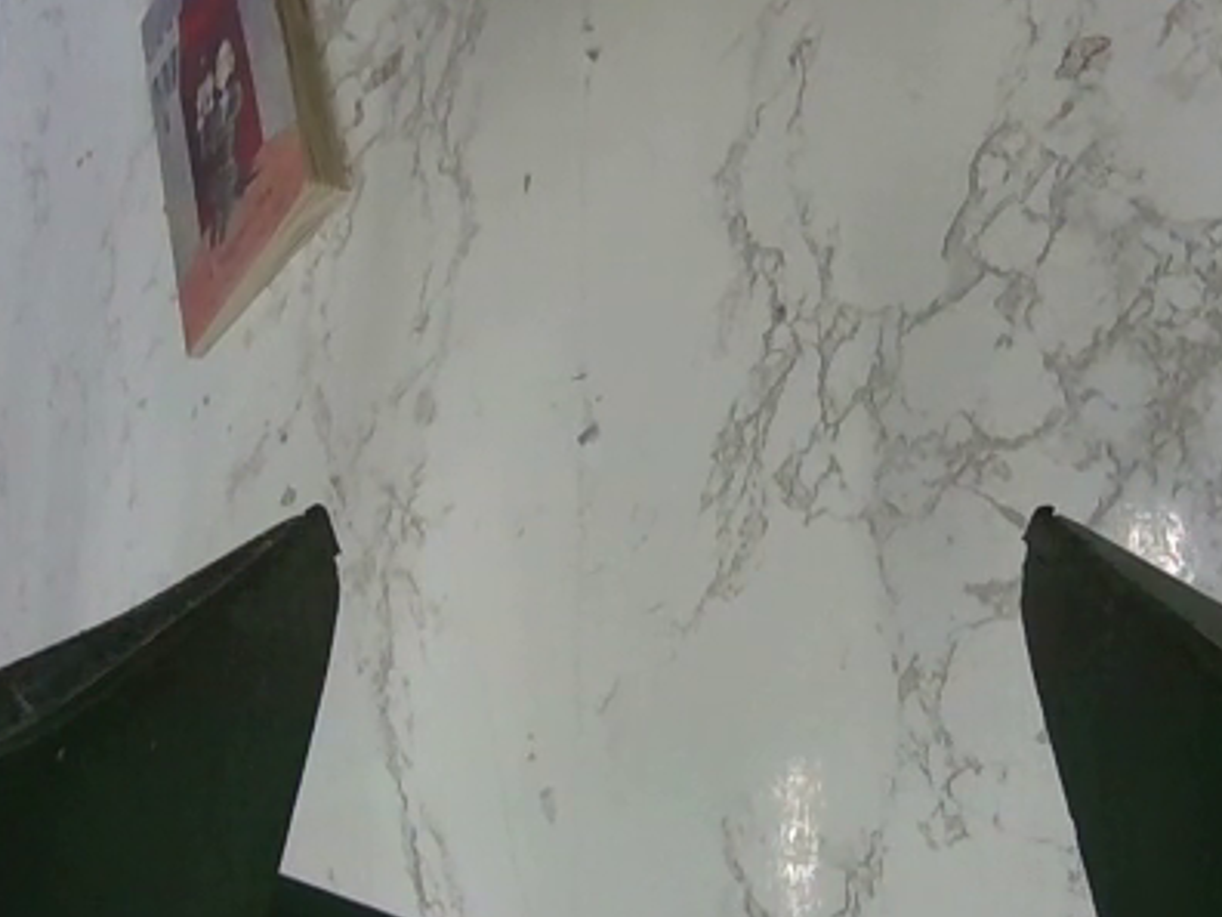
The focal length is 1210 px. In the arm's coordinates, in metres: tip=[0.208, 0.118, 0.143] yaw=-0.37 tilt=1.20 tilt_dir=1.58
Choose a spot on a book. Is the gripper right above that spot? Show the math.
Book: at (254, 171)
Where the gripper would land: (1128, 562)
Offset right in the image: about -0.346 m
Offset up in the image: about 0.166 m
Image right, in the arm's axes = (cos(yaw), sin(yaw)) = (cos(-0.37), sin(-0.37)) = (0.932, -0.362)
Image up, in the arm's axes = (-sin(yaw), cos(yaw)) = (0.362, 0.932)
Move = offset right * image right + offset up * image up = -0.346 * (0.932, -0.362) + 0.166 * (0.362, 0.932) = (-0.262, 0.280) m
New position = tip + move = (0.208, 0.118) + (-0.262, 0.280) = (-0.054, 0.398) m
Distance to move = sqrt((-0.262)^2 + 0.280^2) = 0.383 m
Lined up (within 0.02 m)? 0.383 >= 0.02, so no
